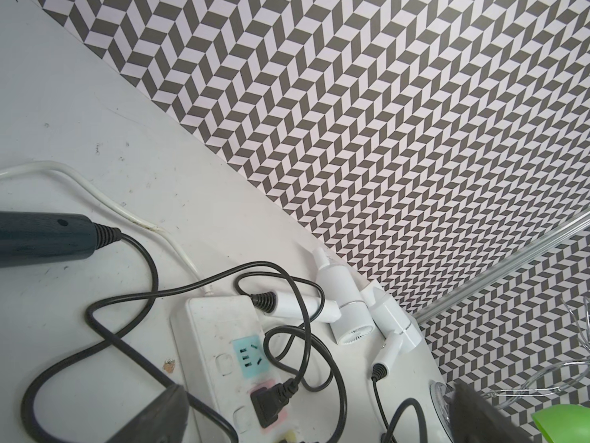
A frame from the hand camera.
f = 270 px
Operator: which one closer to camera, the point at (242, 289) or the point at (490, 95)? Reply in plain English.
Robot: Comparing the point at (242, 289) and the point at (490, 95), the smaller distance from the camera belongs to the point at (242, 289).
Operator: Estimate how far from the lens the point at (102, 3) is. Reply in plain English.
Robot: In camera coordinates, the point at (102, 3) has a depth of 15.6in.
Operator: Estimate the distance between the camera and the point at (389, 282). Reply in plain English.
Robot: The camera is separated from the point at (389, 282) by 32.7in.
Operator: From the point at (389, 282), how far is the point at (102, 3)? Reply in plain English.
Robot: The 3D distance between the point at (389, 282) and the point at (102, 3) comes to 33.4in.
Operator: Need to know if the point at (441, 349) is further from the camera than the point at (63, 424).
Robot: yes
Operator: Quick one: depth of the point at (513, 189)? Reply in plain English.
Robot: The camera's distance to the point at (513, 189) comes out to 27.0in.
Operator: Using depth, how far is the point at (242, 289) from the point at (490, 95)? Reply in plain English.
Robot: The distance from the point at (242, 289) to the point at (490, 95) is 23.3in.
